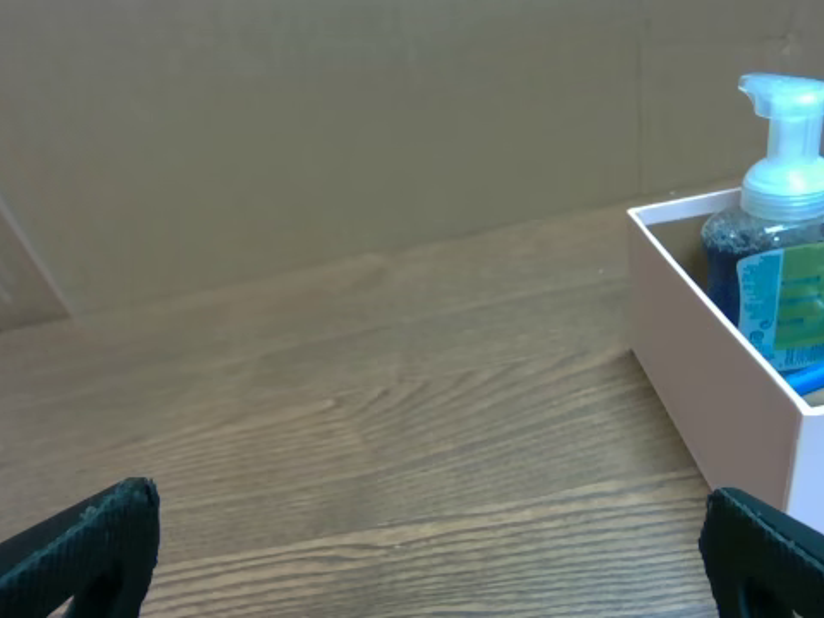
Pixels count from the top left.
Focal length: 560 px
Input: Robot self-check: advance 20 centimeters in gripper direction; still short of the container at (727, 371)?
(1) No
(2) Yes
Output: 1
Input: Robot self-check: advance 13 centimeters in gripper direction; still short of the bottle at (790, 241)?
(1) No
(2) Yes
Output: 2
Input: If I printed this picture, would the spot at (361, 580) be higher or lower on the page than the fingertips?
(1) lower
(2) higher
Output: 1
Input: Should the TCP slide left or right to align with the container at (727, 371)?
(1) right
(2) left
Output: 1
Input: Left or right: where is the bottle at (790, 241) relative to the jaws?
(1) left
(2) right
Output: 2
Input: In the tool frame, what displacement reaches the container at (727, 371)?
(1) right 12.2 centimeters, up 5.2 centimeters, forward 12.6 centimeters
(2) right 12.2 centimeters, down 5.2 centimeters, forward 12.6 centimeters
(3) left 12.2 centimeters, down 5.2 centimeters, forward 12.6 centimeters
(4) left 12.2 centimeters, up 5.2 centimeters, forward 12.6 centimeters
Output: 2
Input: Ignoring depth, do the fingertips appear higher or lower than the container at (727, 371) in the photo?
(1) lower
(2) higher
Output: 1
